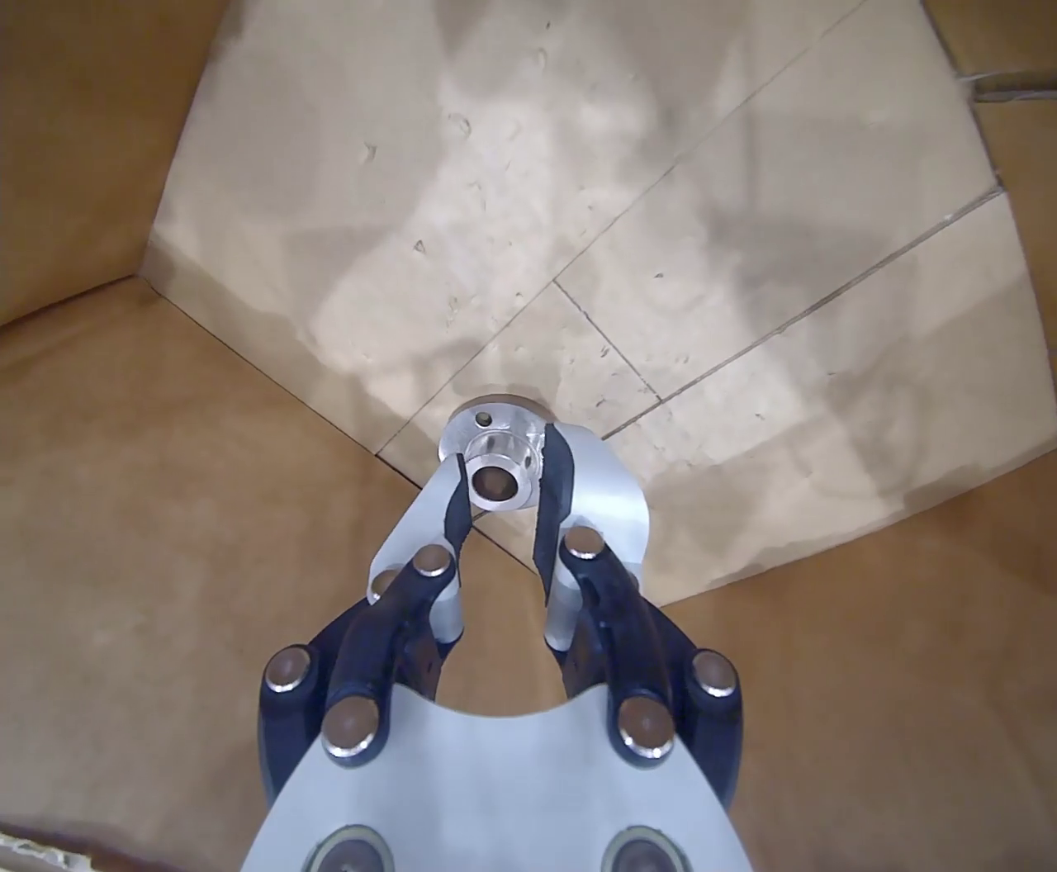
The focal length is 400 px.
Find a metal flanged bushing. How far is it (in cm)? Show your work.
Position in the image: (497, 431)
Edge pixels: (481, 508), (502, 394)
Apparent size = √((502 − 481)² + (508 − 394)²) = 116 px
Actual size ≈ 5.1 cm
Distance = focal length × actual size ÷ apparent size = 400 × 5.1 ÷ 116 = 17.6 cm
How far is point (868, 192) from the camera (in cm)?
10.8
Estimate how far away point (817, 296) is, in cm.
12.7
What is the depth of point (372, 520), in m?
0.176
